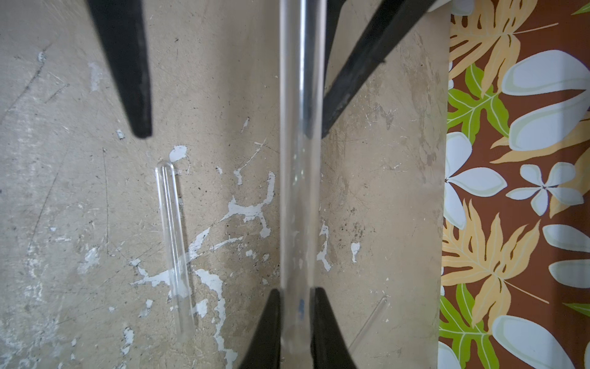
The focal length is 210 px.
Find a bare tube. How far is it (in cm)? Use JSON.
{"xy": [164, 169], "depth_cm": 18.2}
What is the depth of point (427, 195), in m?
0.457
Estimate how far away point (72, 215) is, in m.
0.153
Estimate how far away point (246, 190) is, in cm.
22.6
